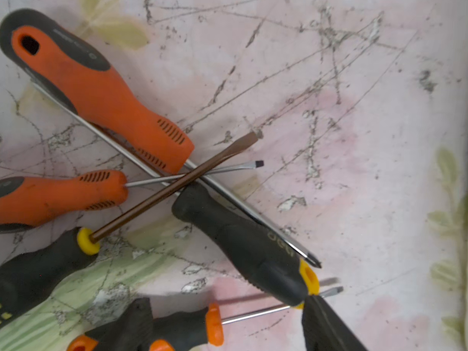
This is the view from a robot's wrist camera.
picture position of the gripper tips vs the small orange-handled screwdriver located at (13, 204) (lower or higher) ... Lower.
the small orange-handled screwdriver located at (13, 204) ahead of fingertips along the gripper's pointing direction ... 3.8 cm.
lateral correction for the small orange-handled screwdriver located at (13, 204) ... Left.
